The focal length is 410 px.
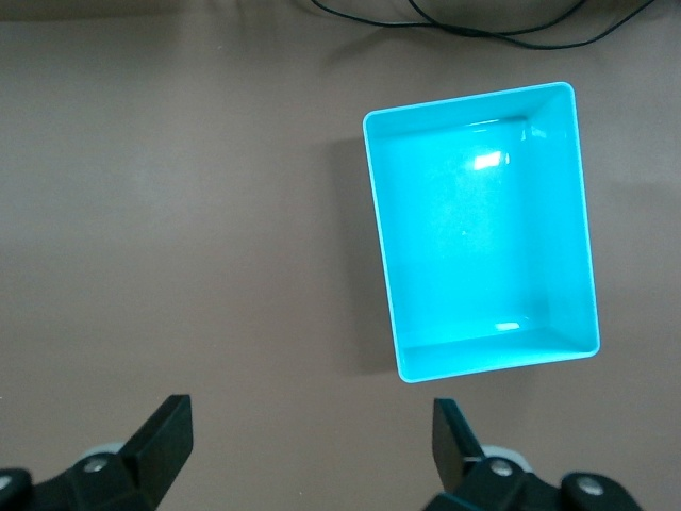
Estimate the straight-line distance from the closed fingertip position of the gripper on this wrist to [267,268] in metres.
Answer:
0.435

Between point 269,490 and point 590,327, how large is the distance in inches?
19.57

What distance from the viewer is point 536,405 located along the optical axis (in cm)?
59.2

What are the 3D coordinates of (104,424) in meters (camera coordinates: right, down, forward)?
(-0.355, 0.248, 0.607)

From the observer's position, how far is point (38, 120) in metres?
0.576

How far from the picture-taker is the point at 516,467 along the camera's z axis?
0.103 meters

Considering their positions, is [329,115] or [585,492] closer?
[585,492]

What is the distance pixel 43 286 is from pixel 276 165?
38.4 centimetres

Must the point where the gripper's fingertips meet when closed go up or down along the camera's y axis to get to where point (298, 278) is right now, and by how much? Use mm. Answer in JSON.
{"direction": "up", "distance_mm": 30}

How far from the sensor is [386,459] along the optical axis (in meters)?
0.603

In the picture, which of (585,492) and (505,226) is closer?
(585,492)

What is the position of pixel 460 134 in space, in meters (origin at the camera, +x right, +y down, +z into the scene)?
(0.161, -0.169, 0.566)

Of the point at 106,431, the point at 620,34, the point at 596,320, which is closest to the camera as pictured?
the point at 596,320

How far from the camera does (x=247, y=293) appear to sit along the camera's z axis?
1.932ft

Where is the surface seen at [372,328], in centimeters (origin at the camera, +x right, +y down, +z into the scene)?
(4.2, 10.2, 58.9)

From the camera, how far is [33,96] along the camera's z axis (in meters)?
0.574

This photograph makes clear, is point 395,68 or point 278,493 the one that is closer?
point 395,68

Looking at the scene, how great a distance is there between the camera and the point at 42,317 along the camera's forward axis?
0.597 meters

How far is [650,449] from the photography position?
1.946 ft

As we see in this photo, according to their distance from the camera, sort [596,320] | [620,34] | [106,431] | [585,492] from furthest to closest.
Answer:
1. [106,431]
2. [620,34]
3. [596,320]
4. [585,492]

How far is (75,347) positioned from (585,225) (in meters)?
0.704

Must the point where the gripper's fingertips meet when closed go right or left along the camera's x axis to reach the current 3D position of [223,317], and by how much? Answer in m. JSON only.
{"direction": "left", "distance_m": 0.161}

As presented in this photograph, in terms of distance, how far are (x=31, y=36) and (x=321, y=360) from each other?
608mm

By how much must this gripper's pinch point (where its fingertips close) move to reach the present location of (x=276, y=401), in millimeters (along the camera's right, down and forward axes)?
(-87, 151, 436)

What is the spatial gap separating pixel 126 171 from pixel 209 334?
260 mm

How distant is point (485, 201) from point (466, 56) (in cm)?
19.9

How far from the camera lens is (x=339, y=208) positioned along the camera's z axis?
578 millimetres
